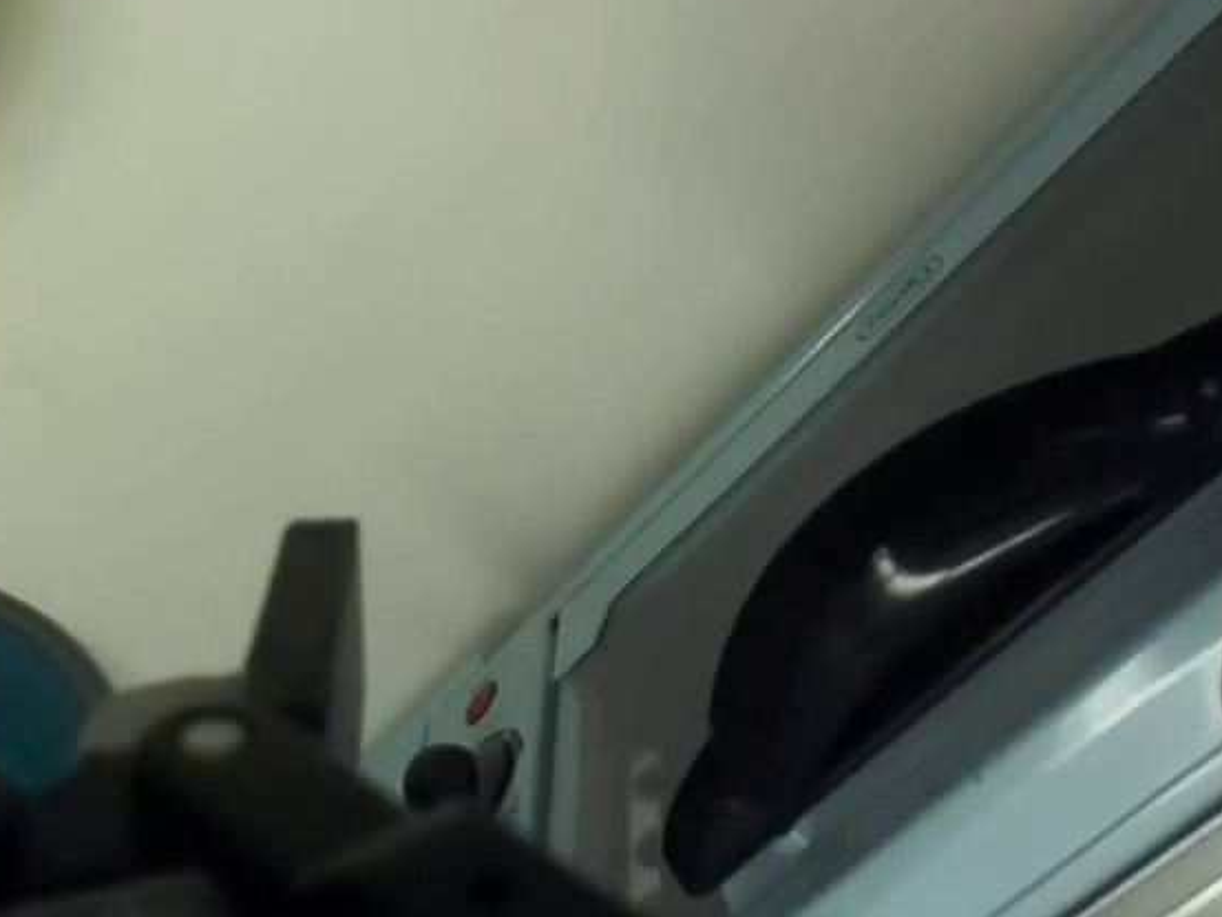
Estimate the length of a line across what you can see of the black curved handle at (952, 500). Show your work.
Actual size ≈ 3.1 cm
Opposite edges: (903, 440), (1039, 606)
Apparent size = √((1039 − 903)² + (606 − 440)²) = 215 px
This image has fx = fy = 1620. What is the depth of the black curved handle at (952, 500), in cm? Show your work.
Distance = focal length × actual size ÷ apparent size = 1620 × 3.1 ÷ 215 = 23.4 cm
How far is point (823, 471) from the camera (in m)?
0.350
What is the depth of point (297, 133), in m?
0.415
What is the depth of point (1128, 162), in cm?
32.3
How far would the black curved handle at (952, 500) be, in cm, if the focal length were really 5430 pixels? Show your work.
Distance = focal length × actual size ÷ apparent size = 5430 × 3.1 ÷ 215 = 78.3 cm
